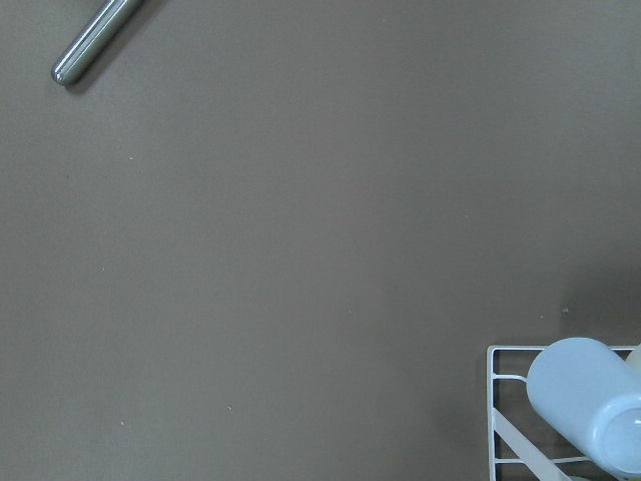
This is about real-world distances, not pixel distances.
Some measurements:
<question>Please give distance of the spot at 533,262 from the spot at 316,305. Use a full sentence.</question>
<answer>The spot at 533,262 and the spot at 316,305 sit about 8.4 in from each other.</answer>
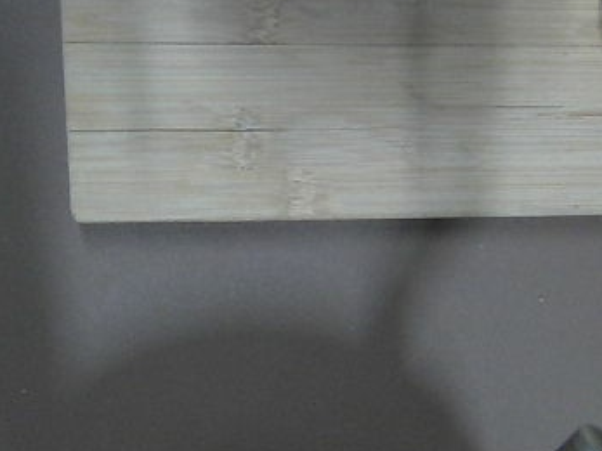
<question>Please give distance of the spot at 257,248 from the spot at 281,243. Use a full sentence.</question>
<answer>The spot at 257,248 and the spot at 281,243 sit about 0.4 in from each other.</answer>
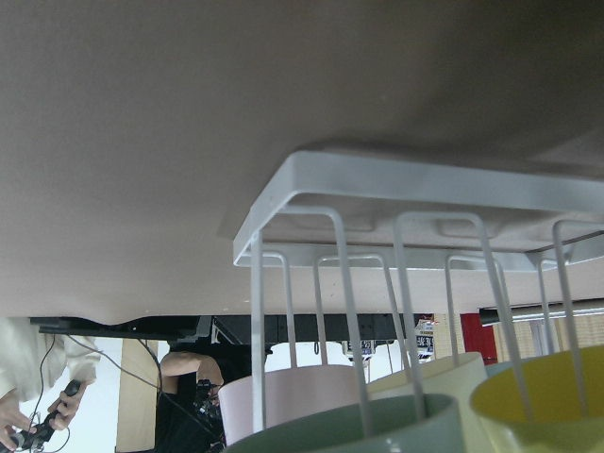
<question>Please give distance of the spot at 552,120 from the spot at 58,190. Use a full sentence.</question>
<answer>The spot at 552,120 and the spot at 58,190 sit about 7.0 in from each other.</answer>
